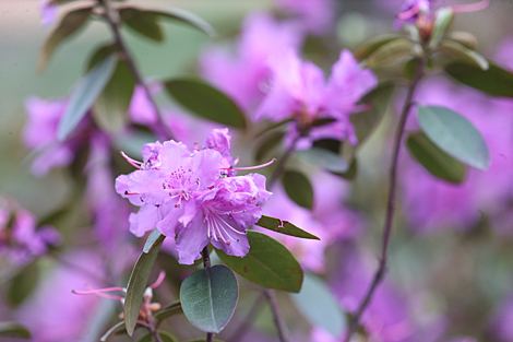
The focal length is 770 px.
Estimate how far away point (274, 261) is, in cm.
35.0
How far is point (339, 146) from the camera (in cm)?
46.1
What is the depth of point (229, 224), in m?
0.335
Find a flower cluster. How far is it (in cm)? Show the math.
Location: (194, 196)
Edge pixels: (119, 176), (259, 216)
Size in the image = sqrt((259 - 119)**2 + (216 - 176)**2) = 146 px
Physical size ~ 6.2 cm
Depth = focal length * physical size / size in the image = 770 * 6.2 / 146 = 32.7 cm
